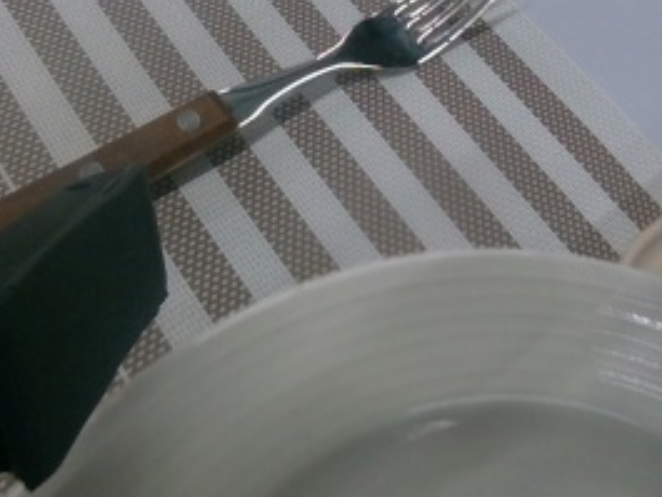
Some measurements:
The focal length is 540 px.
Prompt: Judge whether the fork at (368, 48) lies more than 20 cm away from the camera.
Response: nope

Prompt: Length of the straight line joining the fork at (368, 48) and the plate at (518, 395)? (Unit: centimeters)
Response: 11.2 cm

Prompt: From the camera, how far is the spot at pixel (440, 370)? (Unit: centimeters)
Response: 10.7 cm

